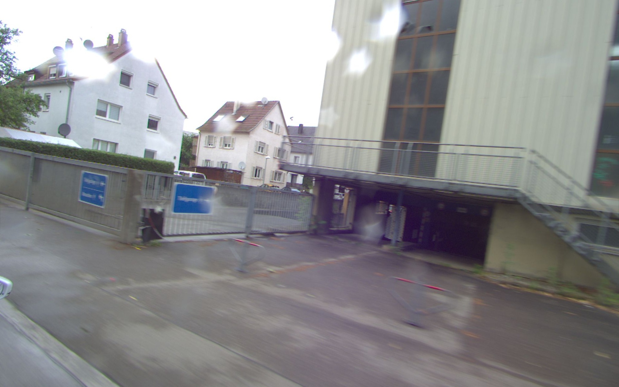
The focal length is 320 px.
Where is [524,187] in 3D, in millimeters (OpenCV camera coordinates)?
(6124, -410, 9129)

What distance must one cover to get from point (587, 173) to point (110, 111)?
1137 inches

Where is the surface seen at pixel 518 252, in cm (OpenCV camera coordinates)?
(602, 139, 922)

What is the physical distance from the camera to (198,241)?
7.88 m

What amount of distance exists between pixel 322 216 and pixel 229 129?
26808 mm

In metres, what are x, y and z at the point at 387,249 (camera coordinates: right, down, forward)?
(2.76, 1.65, 11.48)

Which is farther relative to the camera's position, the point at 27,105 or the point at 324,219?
the point at 27,105

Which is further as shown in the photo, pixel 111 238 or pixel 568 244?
pixel 568 244

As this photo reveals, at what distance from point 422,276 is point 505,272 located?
3.46m

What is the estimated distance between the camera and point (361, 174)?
10.7 meters

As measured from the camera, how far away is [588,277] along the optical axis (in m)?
8.41

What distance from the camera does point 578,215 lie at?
28.1 feet

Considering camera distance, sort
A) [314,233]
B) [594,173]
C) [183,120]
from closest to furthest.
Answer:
[594,173] → [314,233] → [183,120]

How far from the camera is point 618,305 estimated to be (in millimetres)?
6980

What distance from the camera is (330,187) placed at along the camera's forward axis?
44.1 feet

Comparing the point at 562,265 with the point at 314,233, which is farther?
the point at 314,233

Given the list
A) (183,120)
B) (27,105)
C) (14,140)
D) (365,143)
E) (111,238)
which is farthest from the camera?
(183,120)

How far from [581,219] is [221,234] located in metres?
9.76

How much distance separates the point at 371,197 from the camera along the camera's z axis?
1767 cm

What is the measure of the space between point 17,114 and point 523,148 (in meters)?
26.5

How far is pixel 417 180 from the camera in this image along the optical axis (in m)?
9.74

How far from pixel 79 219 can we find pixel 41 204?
2.33 metres

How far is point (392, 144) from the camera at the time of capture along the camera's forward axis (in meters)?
11.2
